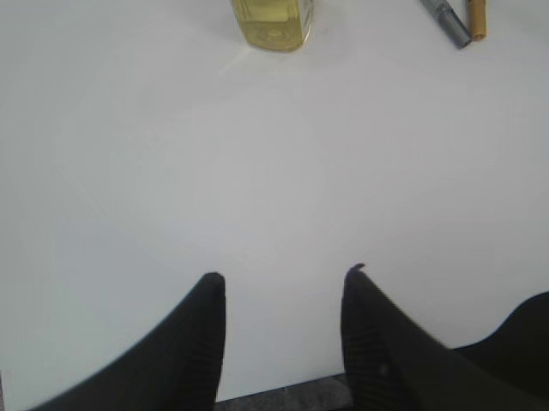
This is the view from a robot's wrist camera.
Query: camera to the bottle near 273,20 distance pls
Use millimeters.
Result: Around 351mm.
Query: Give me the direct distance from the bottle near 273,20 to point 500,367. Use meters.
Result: Somewhere around 0.327m.
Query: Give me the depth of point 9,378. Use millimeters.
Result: Close to 372mm.
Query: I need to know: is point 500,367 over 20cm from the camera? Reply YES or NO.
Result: YES
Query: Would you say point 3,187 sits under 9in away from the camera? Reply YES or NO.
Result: NO
